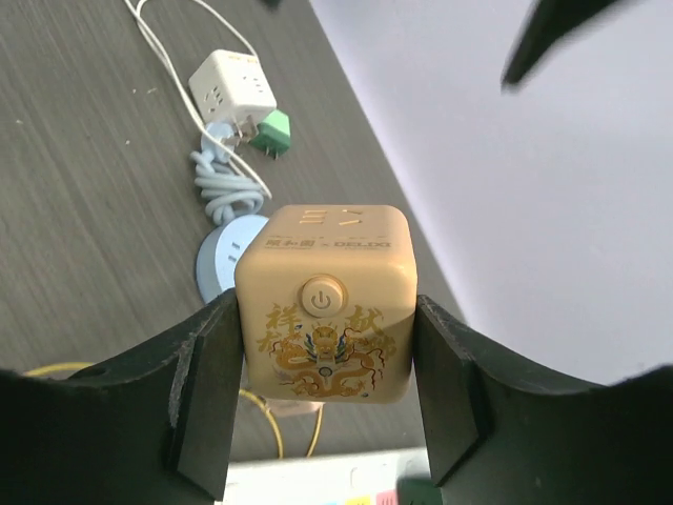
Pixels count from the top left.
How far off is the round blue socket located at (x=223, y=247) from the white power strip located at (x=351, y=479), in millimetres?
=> 222 millimetres.
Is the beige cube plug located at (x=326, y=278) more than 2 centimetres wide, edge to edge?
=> Yes.
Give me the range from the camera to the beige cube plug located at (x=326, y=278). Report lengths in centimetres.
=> 12.0 centimetres.
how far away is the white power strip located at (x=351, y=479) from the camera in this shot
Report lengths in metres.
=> 0.345 metres.
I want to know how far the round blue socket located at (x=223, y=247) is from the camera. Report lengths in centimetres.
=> 33.2 centimetres.
